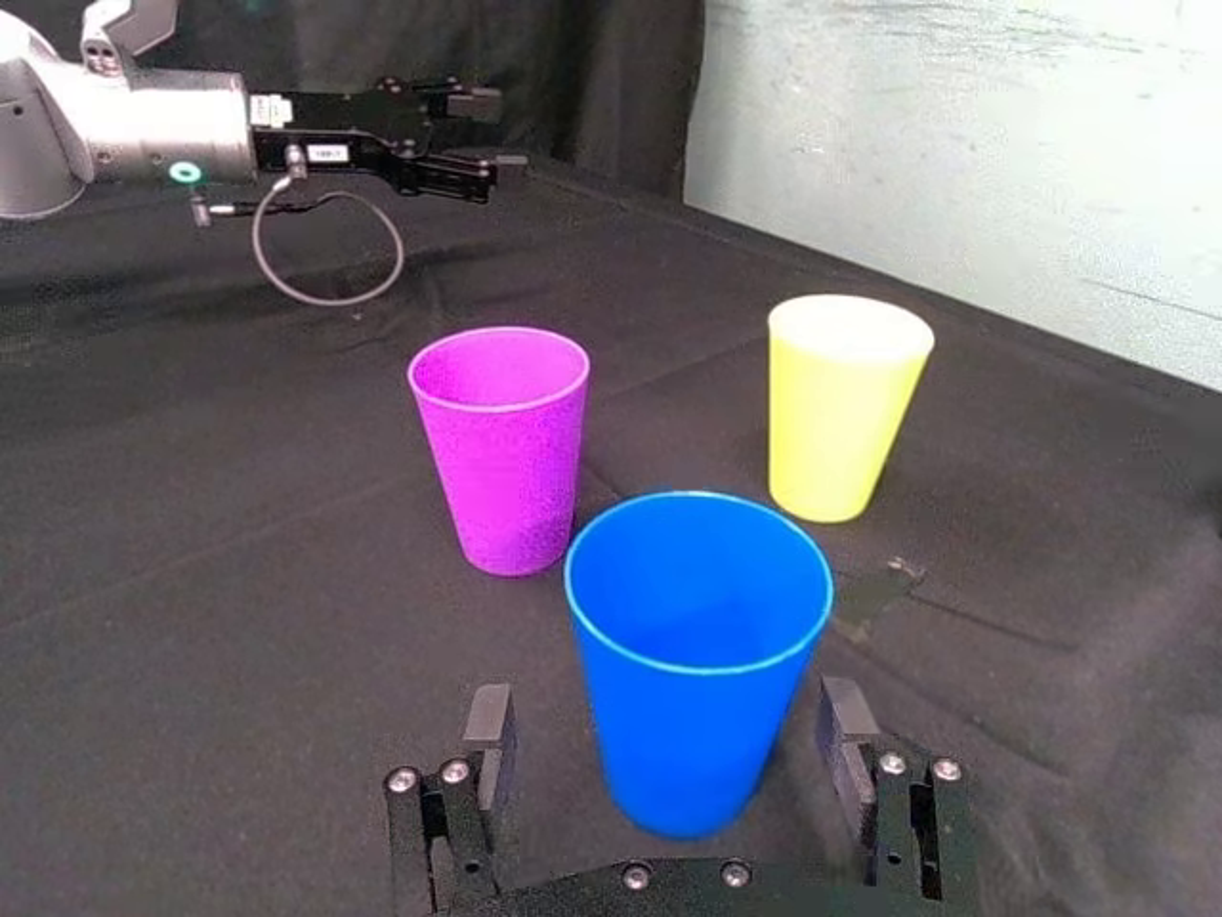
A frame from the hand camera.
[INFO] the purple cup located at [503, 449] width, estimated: 5.5 centimeters.
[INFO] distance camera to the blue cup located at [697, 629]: 23.0 centimeters.
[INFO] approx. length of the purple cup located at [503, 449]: 9.6 centimeters.
